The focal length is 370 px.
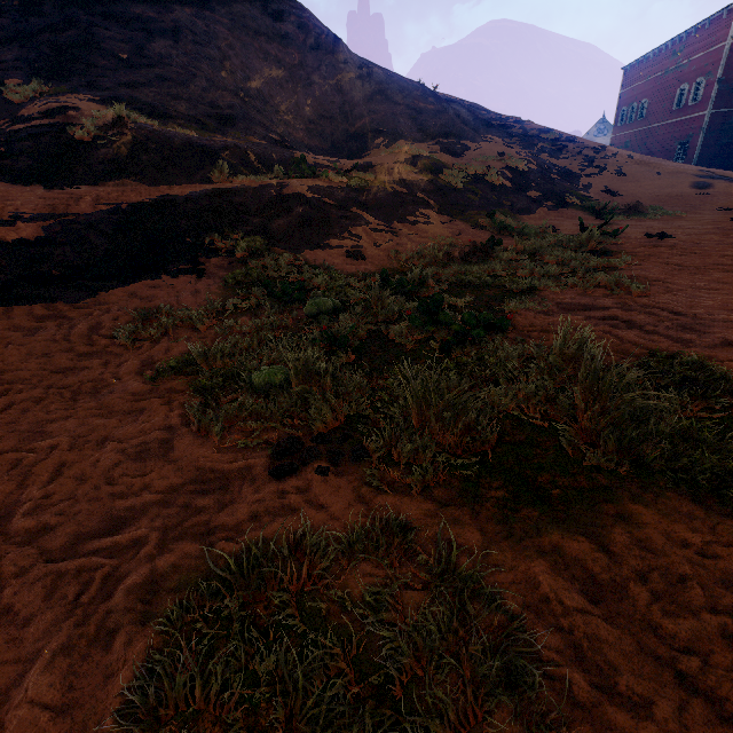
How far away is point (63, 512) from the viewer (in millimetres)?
2080

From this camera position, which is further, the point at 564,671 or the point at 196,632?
the point at 196,632

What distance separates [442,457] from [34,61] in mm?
15308

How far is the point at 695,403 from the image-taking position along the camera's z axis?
2.53 m

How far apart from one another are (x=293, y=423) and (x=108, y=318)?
12.3 ft

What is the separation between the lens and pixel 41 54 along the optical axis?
33.5 ft

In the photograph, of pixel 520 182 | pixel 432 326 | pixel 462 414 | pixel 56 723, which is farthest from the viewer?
pixel 520 182

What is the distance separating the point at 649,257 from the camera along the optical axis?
275 inches

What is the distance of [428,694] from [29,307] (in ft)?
20.8

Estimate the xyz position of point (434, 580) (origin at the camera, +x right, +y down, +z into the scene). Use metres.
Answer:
(0.28, 0.87, 1.49)

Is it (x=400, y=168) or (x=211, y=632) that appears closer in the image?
(x=211, y=632)

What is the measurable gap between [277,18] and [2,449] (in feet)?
68.9

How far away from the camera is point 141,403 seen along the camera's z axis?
123 inches

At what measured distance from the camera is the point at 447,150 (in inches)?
663

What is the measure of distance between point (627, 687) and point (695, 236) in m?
11.0

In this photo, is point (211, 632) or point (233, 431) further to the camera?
point (233, 431)

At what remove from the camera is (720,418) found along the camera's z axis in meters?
2.42

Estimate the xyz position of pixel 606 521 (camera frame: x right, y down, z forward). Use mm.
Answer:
(1157, 748, 1767)

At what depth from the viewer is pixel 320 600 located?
59.7 inches

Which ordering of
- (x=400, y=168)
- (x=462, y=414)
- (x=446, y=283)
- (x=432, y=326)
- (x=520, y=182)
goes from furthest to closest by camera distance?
(x=520, y=182) > (x=400, y=168) > (x=446, y=283) > (x=432, y=326) > (x=462, y=414)

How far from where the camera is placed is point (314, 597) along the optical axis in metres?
1.53

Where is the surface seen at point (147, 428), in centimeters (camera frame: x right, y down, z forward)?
(-166, 47, 278)

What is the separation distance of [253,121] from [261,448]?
45.4 feet
